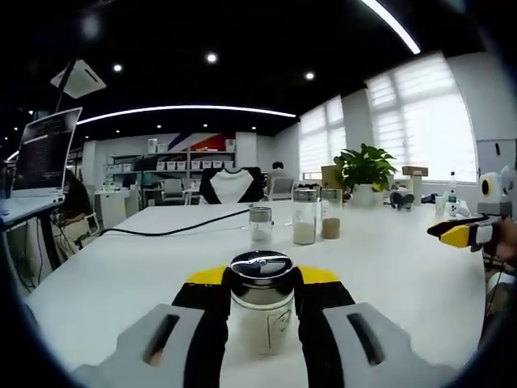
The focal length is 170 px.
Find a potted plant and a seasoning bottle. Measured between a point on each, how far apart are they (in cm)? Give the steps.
Potted plant: pixel (365, 170), depth: about 80.7 cm
Seasoning bottle: pixel (304, 197), depth: about 35.9 cm
Gap in the image plane: about 48.8 cm
Depth gap = 80.7 - 35.9 = 44.8 cm
Straight-line distance = sqrt(gap in the image plane^2 + depth gap^2) = sqrt(48.8^2 + 44.8^2) = 66.2 cm
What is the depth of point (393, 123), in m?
1.844
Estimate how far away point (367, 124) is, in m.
2.284
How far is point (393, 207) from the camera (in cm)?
74.5
